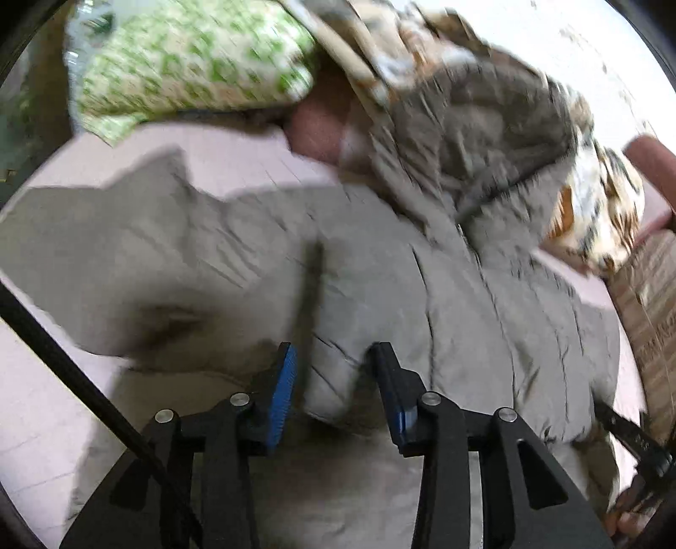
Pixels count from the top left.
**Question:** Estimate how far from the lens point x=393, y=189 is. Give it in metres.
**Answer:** 0.250 metres

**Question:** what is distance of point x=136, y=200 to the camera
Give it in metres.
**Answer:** 0.120 metres

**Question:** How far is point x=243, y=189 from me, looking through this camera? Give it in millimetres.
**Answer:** 269 millimetres

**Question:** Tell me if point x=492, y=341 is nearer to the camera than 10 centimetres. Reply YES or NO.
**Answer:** NO

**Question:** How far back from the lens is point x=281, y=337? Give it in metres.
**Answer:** 0.135 metres

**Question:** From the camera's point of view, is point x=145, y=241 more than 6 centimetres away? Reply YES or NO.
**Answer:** YES

